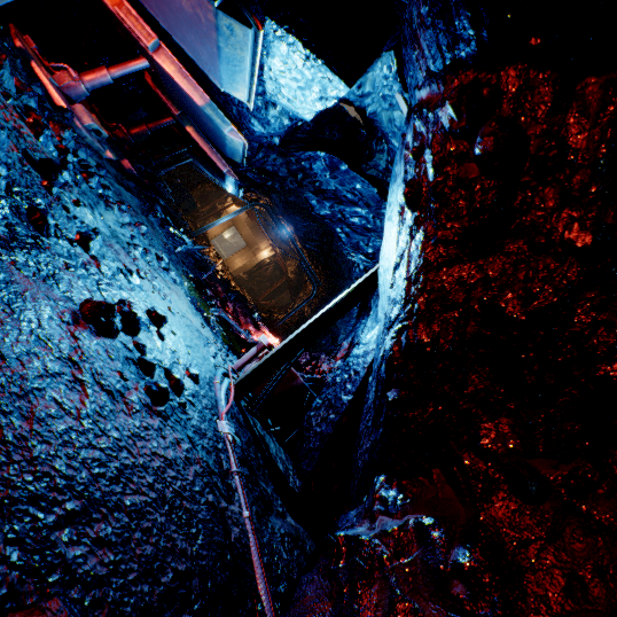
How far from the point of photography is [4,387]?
4.44ft

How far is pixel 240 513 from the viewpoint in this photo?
2.57 m

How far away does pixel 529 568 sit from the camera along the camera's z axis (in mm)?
1700

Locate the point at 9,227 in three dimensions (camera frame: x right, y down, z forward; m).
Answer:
(-1.72, -0.47, 2.12)

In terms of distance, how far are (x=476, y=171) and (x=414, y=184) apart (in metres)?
0.48

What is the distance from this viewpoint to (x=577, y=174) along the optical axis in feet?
6.14

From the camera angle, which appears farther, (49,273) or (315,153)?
(315,153)

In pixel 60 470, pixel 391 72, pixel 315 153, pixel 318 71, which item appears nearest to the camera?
pixel 60 470

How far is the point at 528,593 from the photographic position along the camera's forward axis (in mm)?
1624

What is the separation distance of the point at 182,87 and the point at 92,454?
20.1 ft

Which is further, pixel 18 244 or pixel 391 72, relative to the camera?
pixel 391 72

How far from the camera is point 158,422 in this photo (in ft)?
7.58

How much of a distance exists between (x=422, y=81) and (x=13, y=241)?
3173mm

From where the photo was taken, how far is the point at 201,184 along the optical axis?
21264 millimetres

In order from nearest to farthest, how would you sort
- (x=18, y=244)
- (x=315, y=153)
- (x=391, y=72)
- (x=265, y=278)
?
(x=18, y=244), (x=391, y=72), (x=315, y=153), (x=265, y=278)

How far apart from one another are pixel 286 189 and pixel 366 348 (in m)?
9.40

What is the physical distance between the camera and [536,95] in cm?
203

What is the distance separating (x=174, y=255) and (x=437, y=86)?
6364 millimetres

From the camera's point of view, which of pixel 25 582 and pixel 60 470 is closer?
pixel 25 582

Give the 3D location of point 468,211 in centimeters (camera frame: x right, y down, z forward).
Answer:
(99, -60, 227)

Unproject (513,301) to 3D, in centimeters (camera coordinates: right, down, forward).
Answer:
(116, -4, 207)

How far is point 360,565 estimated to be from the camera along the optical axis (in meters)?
2.07

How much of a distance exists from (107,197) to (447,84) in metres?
4.50
